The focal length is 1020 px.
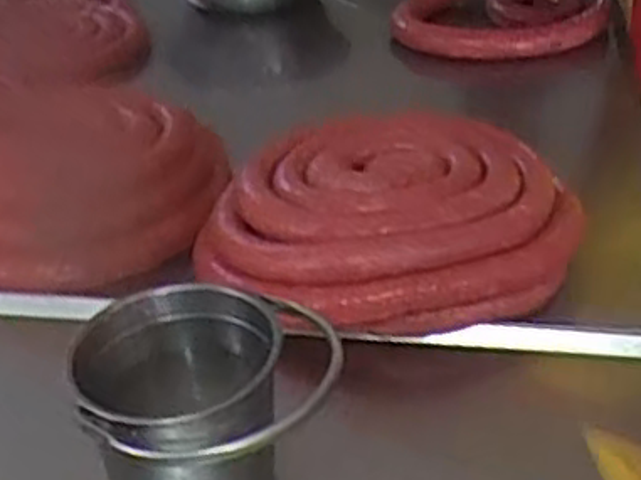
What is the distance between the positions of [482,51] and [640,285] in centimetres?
42.1

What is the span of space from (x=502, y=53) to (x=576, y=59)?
0.10m

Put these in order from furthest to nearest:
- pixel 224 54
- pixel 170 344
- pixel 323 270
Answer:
pixel 224 54
pixel 323 270
pixel 170 344

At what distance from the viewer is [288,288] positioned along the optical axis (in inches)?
32.80

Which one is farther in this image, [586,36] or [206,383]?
[586,36]

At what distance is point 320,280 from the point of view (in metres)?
0.83

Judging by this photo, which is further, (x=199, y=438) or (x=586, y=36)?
(x=586, y=36)

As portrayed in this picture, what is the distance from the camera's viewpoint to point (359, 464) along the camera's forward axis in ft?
2.36

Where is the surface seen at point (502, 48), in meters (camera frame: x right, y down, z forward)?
(0.237, -0.250, 1.311)

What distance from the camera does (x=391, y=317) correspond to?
2.712 ft

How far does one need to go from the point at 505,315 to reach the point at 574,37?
614 mm

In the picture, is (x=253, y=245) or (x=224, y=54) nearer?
(x=253, y=245)

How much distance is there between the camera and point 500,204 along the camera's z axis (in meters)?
0.90

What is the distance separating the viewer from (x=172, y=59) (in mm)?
1630

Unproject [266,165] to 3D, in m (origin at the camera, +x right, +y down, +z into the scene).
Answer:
(-0.049, -0.067, 0.930)

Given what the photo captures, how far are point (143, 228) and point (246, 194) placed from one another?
0.12m

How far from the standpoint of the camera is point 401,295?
0.81 meters

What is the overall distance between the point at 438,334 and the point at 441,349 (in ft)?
0.05

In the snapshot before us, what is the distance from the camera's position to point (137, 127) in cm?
99.6

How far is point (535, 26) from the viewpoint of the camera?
135.1 centimetres

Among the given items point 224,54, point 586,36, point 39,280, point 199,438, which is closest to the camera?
point 199,438

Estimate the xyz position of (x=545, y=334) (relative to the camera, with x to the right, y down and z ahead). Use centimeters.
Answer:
(18.8, 7.9, 84.6)

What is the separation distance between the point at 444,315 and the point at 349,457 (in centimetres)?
17.1
